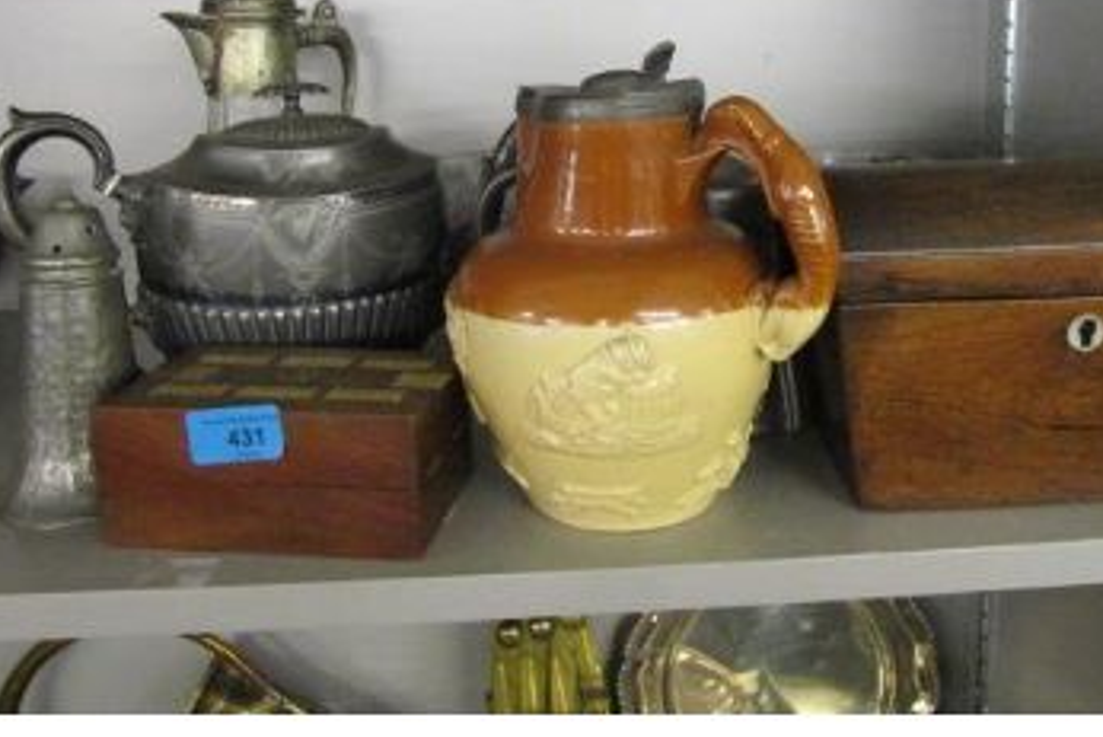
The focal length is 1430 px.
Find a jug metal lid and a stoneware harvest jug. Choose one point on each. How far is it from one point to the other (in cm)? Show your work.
Jug metal lid: pixel (616, 94), depth ≈ 62.1 cm
Stoneware harvest jug: pixel (632, 295), depth ≈ 59.4 cm
Gap in the image plane ≈ 8.5 cm
Depth gap = 62.1 - 59.4 = 2.7 cm
Distance = √(gap in the image plane² + depth gap²) = √(8.5² + 2.7²) = 8.9 cm
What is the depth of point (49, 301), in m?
0.636
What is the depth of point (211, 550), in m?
0.621
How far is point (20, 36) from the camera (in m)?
0.934
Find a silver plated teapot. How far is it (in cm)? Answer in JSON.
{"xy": [269, 228], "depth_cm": 68.0}
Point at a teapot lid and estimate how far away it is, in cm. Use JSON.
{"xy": [298, 157], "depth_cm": 69.4}
